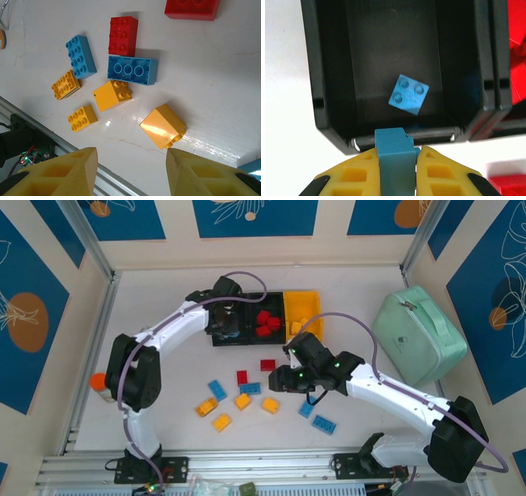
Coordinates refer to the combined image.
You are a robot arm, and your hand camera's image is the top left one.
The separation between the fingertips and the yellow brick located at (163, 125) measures 0.090 meters.
